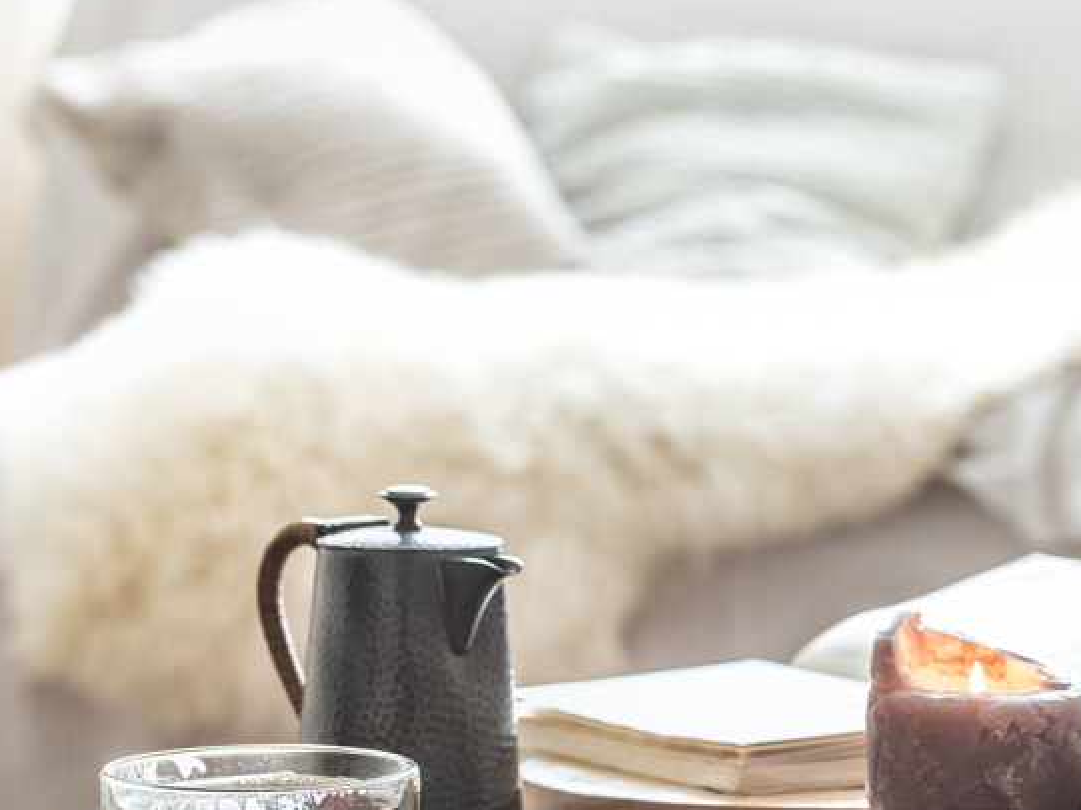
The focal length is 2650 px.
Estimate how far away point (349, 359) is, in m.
1.48
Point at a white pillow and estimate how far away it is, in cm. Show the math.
Location: (757, 149)
Edges: (533, 137), (981, 161)
Apparent size = sqrt((981 - 533)^2 + (161 - 137)^2) = 449 px
Real size: about 38.4 cm
Distance = focal length * real size / apparent size = 2650 * 38.4 / 449 = 226.6 cm
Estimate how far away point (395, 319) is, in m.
1.52
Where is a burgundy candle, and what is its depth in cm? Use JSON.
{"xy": [961, 783], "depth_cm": 84.2}
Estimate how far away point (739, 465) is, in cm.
151.8
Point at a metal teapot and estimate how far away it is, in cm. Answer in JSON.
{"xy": [415, 679], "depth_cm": 89.0}
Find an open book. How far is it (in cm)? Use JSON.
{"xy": [831, 705], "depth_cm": 98.2}
